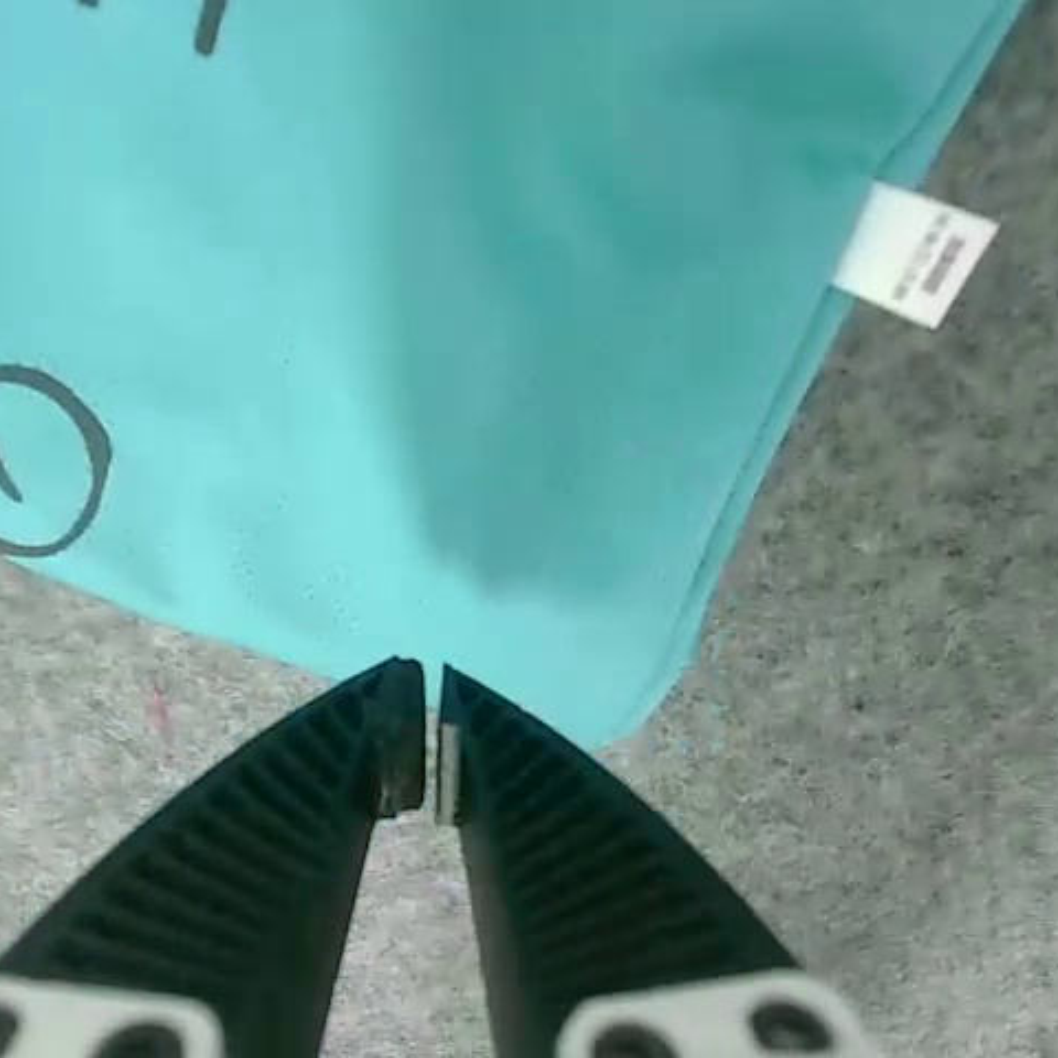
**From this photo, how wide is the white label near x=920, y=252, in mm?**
About 17 mm across.

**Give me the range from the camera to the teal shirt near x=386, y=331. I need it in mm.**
Somewhere near 154 mm.

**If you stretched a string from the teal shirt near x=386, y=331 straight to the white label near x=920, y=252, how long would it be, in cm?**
About 7.9 cm, straight-line.

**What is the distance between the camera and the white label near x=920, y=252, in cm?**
Close to 14.4 cm.

